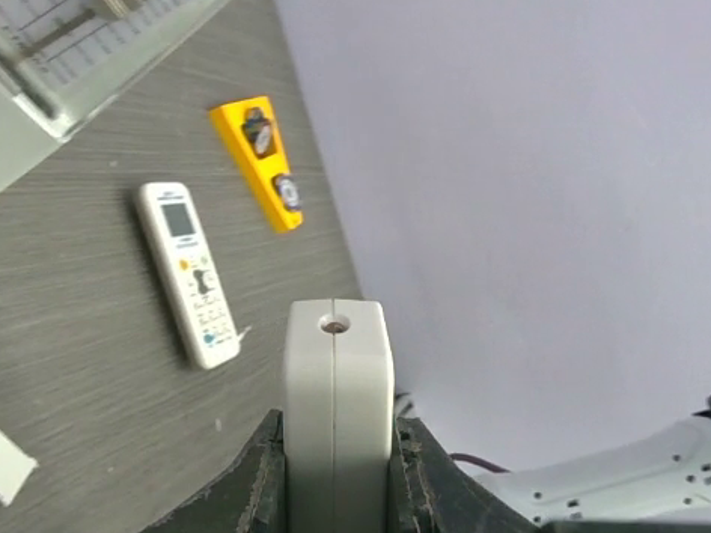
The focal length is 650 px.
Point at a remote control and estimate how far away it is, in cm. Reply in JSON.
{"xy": [166, 208], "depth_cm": 44.1}
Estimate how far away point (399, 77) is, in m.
0.76
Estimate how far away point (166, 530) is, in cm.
8.4
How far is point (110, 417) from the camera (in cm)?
38.4
